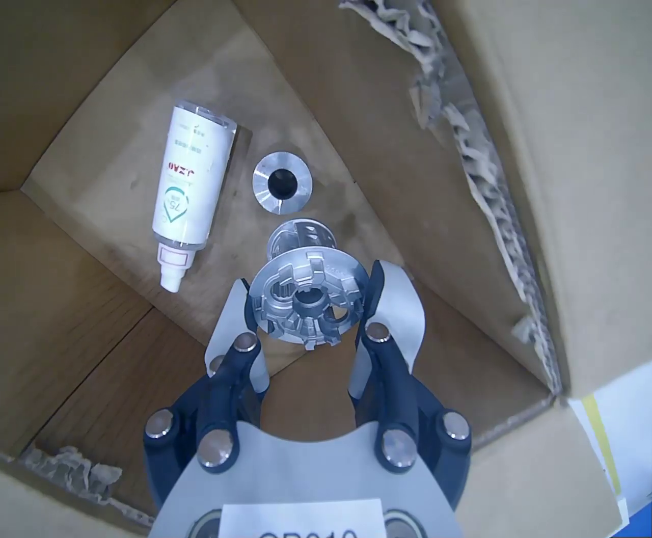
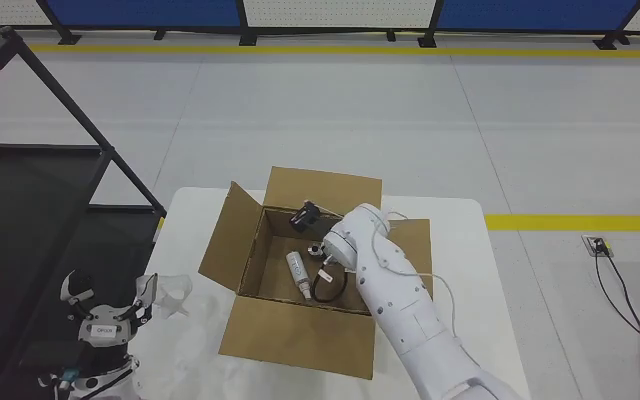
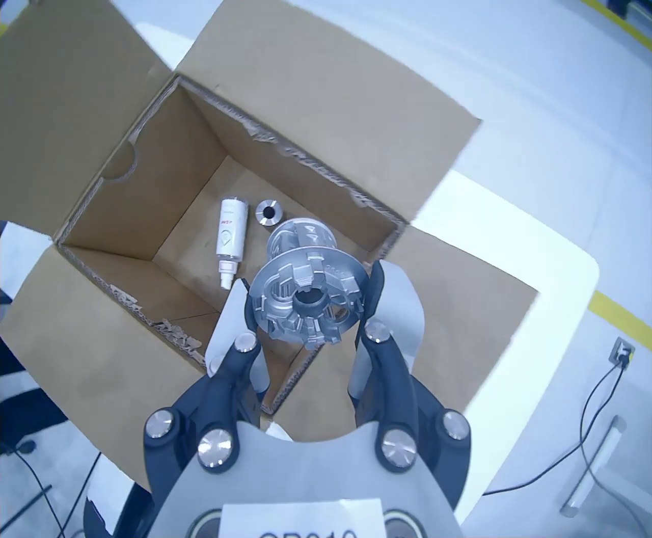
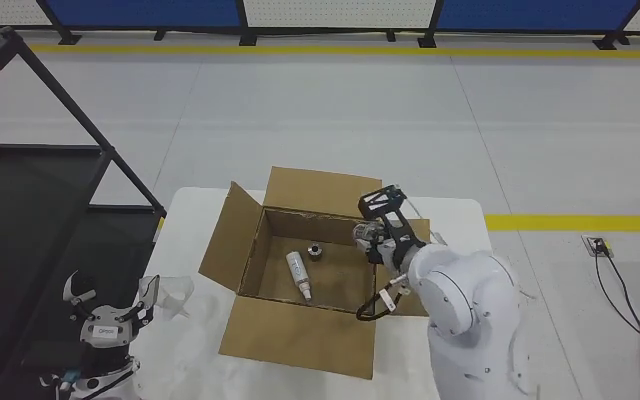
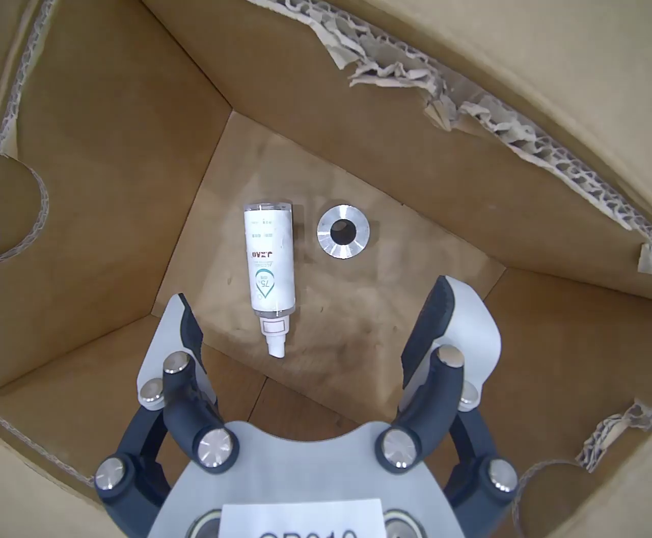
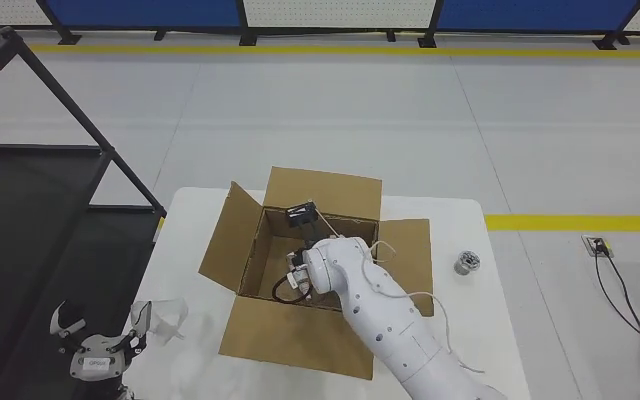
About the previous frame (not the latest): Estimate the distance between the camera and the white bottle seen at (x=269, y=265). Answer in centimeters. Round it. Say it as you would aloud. twenty centimetres
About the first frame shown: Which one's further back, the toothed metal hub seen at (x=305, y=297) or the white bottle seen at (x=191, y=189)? the white bottle
